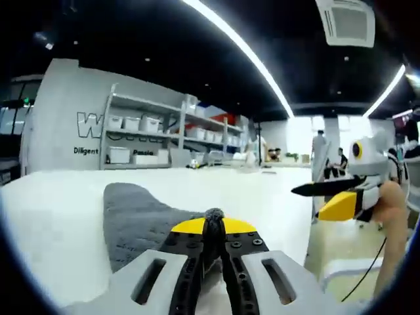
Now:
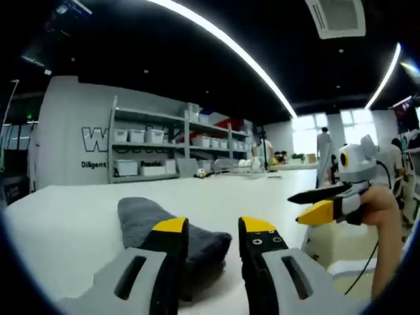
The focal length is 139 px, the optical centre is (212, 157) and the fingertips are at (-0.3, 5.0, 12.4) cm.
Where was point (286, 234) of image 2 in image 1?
[278, 233]
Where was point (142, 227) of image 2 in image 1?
[129, 214]
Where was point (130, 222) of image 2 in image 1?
[114, 207]
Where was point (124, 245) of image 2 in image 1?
[105, 232]
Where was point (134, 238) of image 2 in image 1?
[118, 225]
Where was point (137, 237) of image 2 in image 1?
[120, 225]
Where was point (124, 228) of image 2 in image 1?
[107, 213]
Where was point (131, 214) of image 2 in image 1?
[116, 200]
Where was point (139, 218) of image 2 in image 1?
[126, 204]
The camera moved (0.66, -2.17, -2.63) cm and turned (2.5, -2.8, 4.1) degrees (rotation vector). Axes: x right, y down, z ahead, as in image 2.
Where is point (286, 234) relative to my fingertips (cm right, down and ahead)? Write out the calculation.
Match in image 1: (278, 233)
Lens distortion: too large to triangulate
Estimated depth ≈ 21.2 cm
Right of the camera ≈ 14.3 cm
Down from the camera ≈ 15.1 cm
Offset = (right, down, depth) - fingertips = (14.3, 15.1, 21.2) - (-0.3, 5.0, 12.4) = (14.6, 10.1, 8.8) cm
Would closing now pinch that exact spot? no
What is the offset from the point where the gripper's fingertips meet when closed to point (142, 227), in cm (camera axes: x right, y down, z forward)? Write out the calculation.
Match in image 1: (129, 214)
Lens distortion: too large to triangulate
Estimated depth ≈ 19.6 cm
Right of the camera ≈ -12.1 cm
Down from the camera ≈ 12.1 cm
Offset = (right, down, depth) - fingertips = (-12.1, 12.1, 19.6) - (-0.3, 5.0, 12.4) = (-11.8, 7.1, 7.2) cm
Would closing now pinch that exact spot? no
